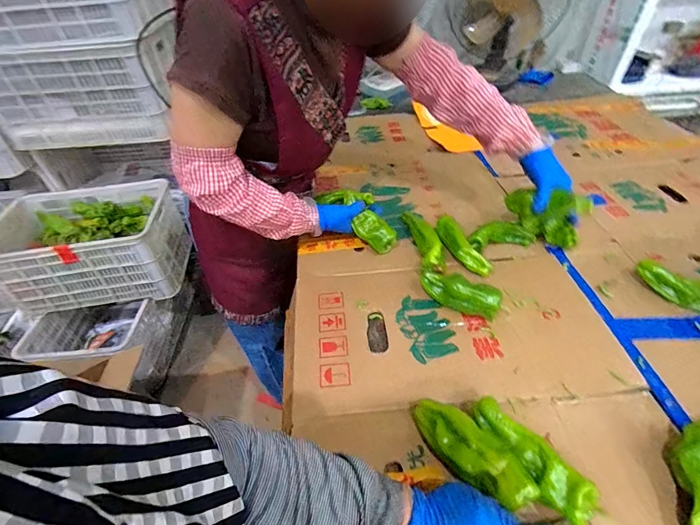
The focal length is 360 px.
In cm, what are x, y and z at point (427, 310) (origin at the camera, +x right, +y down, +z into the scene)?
(14.2, 8.8, 65.0)

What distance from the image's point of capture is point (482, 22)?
132.2 centimetres

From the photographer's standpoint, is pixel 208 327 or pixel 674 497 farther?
pixel 208 327

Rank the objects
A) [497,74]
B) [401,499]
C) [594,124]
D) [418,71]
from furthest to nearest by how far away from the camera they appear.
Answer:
[497,74] → [594,124] → [418,71] → [401,499]

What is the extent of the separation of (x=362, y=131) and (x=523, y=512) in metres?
1.13

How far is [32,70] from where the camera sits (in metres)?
1.22

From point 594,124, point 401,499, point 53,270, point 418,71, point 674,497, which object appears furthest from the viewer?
point 53,270

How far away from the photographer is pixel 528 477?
39.9 centimetres

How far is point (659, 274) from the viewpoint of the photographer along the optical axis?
63.0 centimetres

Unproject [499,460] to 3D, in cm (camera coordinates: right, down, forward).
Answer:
(17.5, 23.1, 41.5)

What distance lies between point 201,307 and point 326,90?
156.3 centimetres

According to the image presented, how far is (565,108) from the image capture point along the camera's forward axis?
126.8cm

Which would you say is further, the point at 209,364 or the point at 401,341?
the point at 209,364

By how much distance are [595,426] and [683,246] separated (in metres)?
0.49

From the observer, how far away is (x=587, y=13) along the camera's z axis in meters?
1.39

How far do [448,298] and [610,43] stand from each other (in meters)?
1.40

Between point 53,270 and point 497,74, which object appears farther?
point 497,74

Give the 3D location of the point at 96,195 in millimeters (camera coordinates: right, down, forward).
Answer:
(-1163, -307, 1631)

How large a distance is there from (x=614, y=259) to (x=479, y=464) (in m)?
0.54

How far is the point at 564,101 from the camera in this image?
4.293 feet

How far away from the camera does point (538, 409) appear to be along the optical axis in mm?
509

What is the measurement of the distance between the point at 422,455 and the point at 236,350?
1.38 meters

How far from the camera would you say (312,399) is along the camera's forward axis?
1.779ft
